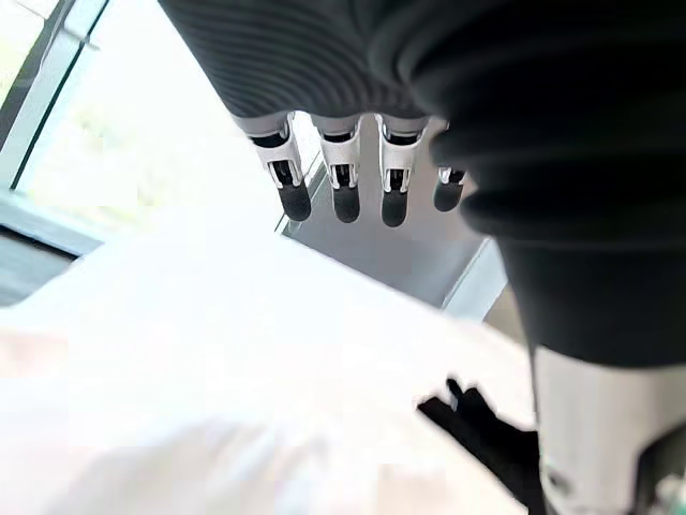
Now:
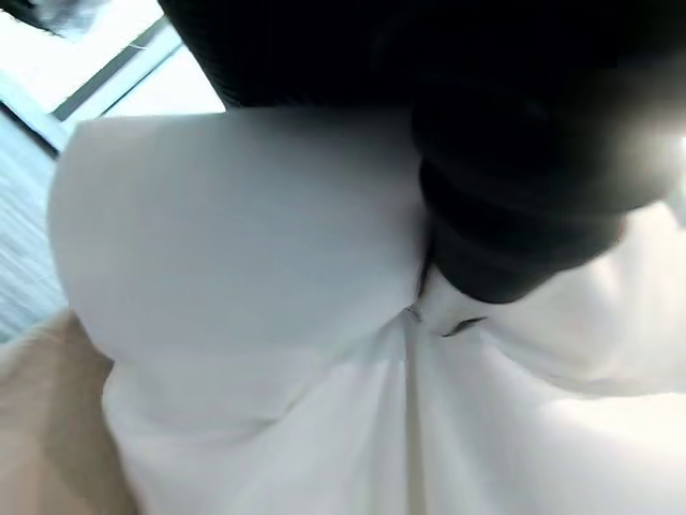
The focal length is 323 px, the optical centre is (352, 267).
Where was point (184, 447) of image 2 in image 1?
out of view
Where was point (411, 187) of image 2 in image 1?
moved
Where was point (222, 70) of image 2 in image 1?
on the gripper
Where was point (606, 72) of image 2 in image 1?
on the gripper
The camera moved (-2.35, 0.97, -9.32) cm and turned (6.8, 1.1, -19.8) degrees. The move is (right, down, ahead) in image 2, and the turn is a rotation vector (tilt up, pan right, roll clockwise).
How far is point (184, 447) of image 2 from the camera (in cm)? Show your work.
Match in image 1: out of view, so can't triangulate
Estimated depth ~ 10.7 cm
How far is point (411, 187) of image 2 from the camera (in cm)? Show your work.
Match in image 1: it moved, so can't triangulate
Estimated depth ~ 8.2 cm
